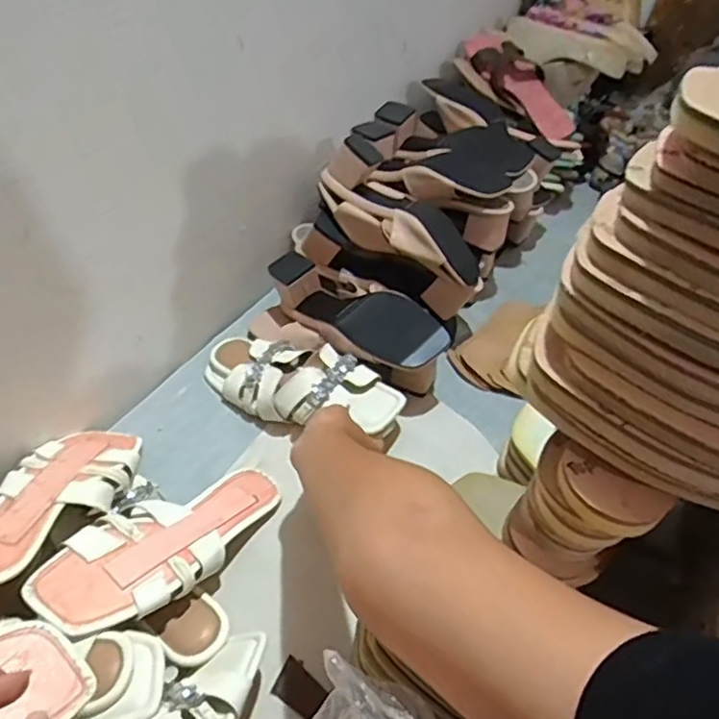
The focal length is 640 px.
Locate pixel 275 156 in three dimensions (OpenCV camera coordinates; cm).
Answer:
(-10.4, -25.1, 78.8)

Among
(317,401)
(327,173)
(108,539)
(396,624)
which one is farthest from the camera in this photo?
(327,173)

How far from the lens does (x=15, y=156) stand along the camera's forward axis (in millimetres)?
463

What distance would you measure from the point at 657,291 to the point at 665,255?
0.047 feet

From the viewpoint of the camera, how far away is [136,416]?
71.2 centimetres

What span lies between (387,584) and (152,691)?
0.846 ft

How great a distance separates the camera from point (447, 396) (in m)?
0.822

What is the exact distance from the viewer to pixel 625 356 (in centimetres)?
26.5

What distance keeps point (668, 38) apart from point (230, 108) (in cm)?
132.1

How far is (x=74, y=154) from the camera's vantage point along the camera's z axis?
1.664ft

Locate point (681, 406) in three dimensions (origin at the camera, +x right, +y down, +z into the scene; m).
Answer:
(0.131, 0.019, 0.259)

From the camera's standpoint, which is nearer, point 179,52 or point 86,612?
point 86,612

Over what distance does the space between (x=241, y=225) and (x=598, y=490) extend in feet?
1.938

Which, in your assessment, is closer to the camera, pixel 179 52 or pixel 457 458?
pixel 179 52

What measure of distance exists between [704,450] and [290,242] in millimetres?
694

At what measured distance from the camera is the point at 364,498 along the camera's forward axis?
373 mm

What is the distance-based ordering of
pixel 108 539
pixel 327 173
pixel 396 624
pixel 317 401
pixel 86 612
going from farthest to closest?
pixel 327 173
pixel 317 401
pixel 108 539
pixel 86 612
pixel 396 624

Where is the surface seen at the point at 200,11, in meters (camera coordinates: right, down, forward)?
(-0.140, -0.306, 0.560)

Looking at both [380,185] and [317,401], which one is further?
[380,185]

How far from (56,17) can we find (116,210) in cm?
16.5

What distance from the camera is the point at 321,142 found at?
867 mm

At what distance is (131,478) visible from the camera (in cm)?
61.5

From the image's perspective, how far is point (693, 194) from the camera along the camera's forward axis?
0.235 meters
